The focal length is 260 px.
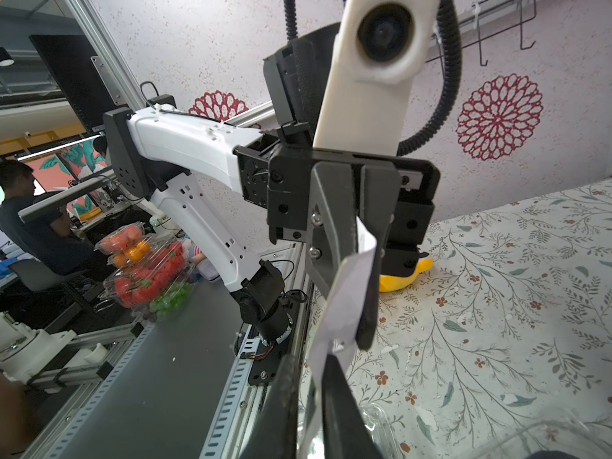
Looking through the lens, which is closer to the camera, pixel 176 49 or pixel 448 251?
pixel 448 251

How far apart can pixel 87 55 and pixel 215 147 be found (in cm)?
69.5

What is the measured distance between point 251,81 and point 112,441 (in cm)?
73.2

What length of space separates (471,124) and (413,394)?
544mm

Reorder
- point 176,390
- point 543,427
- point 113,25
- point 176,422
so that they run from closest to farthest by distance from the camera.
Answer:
1. point 543,427
2. point 176,422
3. point 176,390
4. point 113,25

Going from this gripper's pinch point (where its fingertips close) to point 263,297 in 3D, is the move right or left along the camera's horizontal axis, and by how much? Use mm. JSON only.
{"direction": "left", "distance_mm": 74}

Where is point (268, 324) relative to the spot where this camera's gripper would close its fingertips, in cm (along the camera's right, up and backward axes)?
(-7.0, -11.4, -38.3)

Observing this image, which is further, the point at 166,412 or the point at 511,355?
the point at 166,412

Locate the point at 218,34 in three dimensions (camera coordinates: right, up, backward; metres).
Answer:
(-0.194, 0.402, -0.564)

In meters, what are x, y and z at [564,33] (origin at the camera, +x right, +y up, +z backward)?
(0.498, 0.352, -0.477)

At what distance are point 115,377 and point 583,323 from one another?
0.897 metres

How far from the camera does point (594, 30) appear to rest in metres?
0.470

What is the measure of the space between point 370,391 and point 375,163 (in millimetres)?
358

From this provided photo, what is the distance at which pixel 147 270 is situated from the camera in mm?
706

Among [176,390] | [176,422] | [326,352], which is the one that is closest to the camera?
[326,352]

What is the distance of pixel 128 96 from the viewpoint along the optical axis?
636 millimetres

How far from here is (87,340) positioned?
0.796 m

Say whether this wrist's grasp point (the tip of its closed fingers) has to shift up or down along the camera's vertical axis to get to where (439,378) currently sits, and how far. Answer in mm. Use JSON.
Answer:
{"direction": "down", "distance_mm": 142}

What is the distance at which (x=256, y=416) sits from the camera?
0.411 meters

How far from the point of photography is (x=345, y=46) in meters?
0.114

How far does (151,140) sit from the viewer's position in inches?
12.55

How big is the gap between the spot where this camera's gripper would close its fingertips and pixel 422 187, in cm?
10.6

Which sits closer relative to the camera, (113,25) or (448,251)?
(448,251)

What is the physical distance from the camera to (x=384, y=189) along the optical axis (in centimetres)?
11.5

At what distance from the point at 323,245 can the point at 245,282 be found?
330 mm

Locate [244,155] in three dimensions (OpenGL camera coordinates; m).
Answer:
(-0.059, 0.068, -0.250)

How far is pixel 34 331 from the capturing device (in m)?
0.778
